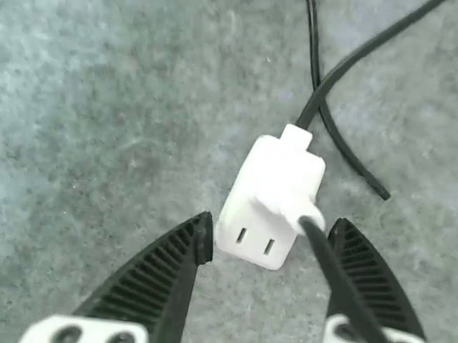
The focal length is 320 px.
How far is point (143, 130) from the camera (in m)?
0.14
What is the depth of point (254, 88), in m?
0.14
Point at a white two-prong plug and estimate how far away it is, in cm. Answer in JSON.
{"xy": [277, 184], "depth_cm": 11.8}
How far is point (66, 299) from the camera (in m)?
0.15
